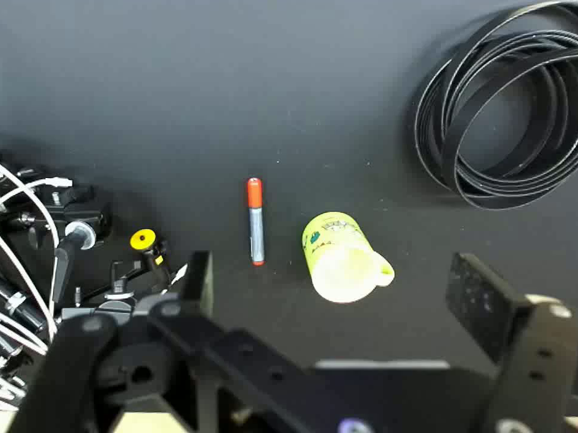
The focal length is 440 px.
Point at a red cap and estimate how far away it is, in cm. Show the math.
Pixel: (254, 182)
Opposite edges: (254, 177), (254, 207)
Size in the image = 207 - 177 = 30 px
Actual size ≈ 4.1 cm
Distance from the camera = focal length * actual size / size in the image = 440 * 4.1 / 30 = 60.1 cm
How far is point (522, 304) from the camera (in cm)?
12.6
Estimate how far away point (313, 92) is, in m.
0.543
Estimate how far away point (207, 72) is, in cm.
52.6
